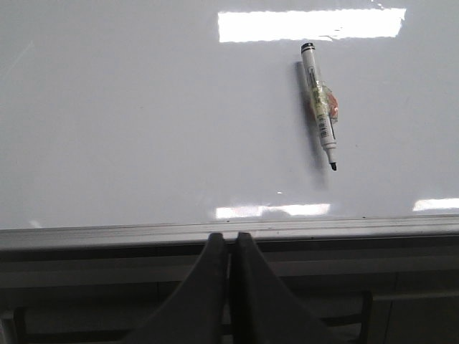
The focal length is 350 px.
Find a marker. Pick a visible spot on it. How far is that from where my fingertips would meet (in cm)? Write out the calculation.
Where the fingertips would meet: pixel (228, 258), depth ≈ 11.6 cm
Marker: pixel (319, 98), depth ≈ 35.6 cm
Forward = object depth - fingertip depth = 35.6 - 11.6 = 24.0 cm
Right of the fingertips ≈ 9.0 cm
Down from the fingertips ≈ -9.2 cm
Straight-line distance = √(forward² + right² + down²) = √(24.0² + 9.0² + (-9.2)²) = 27.2 cm
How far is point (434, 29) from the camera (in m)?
0.415
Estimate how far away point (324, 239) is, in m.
0.346
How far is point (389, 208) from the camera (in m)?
0.361
